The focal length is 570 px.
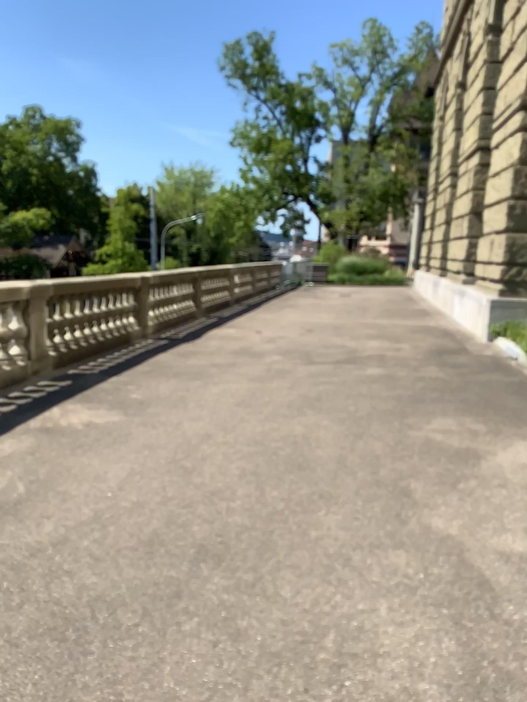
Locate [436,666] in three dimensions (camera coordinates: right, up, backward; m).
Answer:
(0.62, -1.15, -2.04)

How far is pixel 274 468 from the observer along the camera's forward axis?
3.81 m

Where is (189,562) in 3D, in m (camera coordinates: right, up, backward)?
(-0.34, -1.03, -2.69)

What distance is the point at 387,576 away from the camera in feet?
8.50

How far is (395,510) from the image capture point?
3.22 m

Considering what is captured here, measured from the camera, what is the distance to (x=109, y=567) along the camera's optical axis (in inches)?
104

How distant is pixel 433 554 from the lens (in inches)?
110

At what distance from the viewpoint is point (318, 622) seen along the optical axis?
89.6 inches

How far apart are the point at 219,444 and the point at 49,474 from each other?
4.05 feet

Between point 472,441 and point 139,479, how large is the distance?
241cm

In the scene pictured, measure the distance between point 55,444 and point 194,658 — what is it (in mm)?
2689

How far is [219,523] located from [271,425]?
70.9 inches

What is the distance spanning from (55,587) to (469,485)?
242cm

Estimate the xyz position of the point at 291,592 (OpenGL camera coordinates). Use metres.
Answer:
(0.12, -1.07, -2.46)

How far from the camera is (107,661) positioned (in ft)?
6.78

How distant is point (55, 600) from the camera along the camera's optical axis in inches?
94.3

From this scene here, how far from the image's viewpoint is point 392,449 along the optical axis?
4.13 metres
